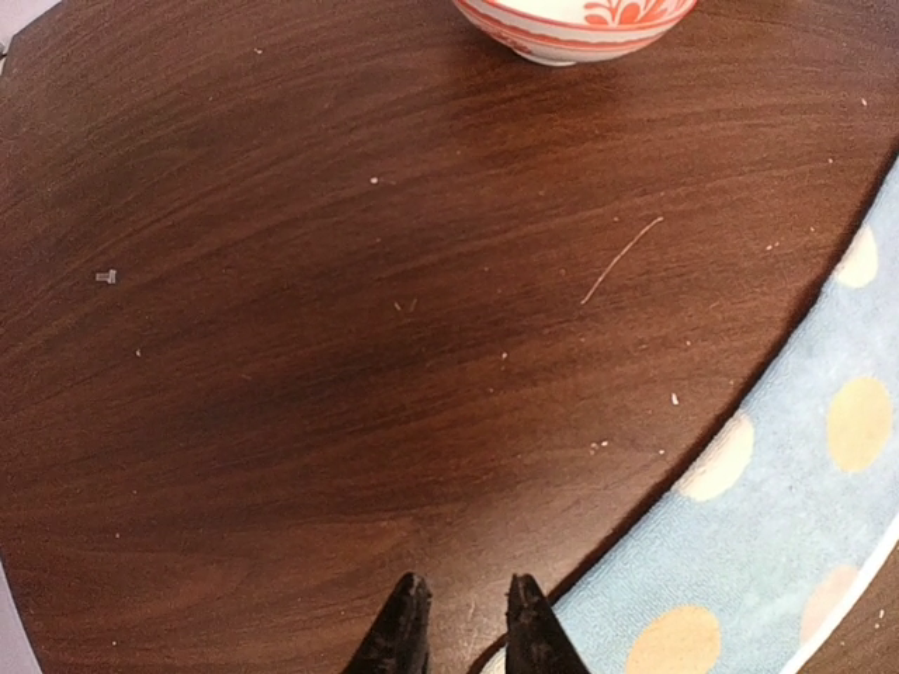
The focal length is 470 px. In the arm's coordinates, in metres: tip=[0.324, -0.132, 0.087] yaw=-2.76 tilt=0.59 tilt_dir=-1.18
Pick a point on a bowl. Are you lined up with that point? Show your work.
Bowl: pixel (551, 31)
Where the gripper would land: (467, 526)
Offset right in the image ≈ 0.031 m
Offset up in the image ≈ 0.171 m
Image right, in the arm's axes = (cos(yaw), sin(yaw)) = (cos(-2.76), sin(-2.76)) = (-0.928, -0.372)
Image up, in the arm's axes = (-sin(yaw), cos(yaw)) = (0.372, -0.928)
Move = offset right * image right + offset up * image up = 0.031 * (-0.928, -0.372) + 0.171 * (0.372, -0.928) = (0.035, -0.170) m
Goal = tip + move = (0.324, -0.132) + (0.035, -0.170) = (0.359, -0.302) m
Length of the move = sqrt(0.035^2 + (-0.170)^2) = 0.174 m
Lined up (within 0.02 m)? 0.174 >= 0.02, so no
